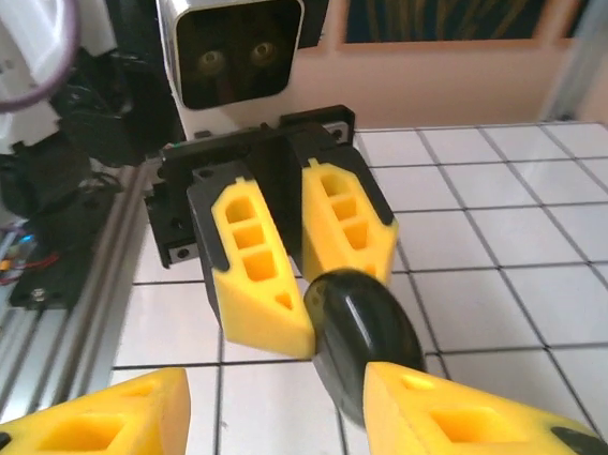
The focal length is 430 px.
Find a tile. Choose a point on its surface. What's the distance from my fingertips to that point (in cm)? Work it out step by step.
Where the fingertips would meet: at (275, 387), depth ≈ 9.3 cm
Tile: at (279, 416), depth ≈ 34.7 cm
Ahead = object depth - fingertip depth = 34.7 - 9.3 = 25.4 cm
Right of the fingertips ≈ 0.9 cm
Down from the fingertips ≈ 11.9 cm
Straight-line distance = √(ahead² + right² + down²) = √(25.4² + 0.9² + 11.9²) = 28.1 cm
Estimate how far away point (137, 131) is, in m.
0.263
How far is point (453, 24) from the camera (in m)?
0.654
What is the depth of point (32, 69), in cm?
26.5
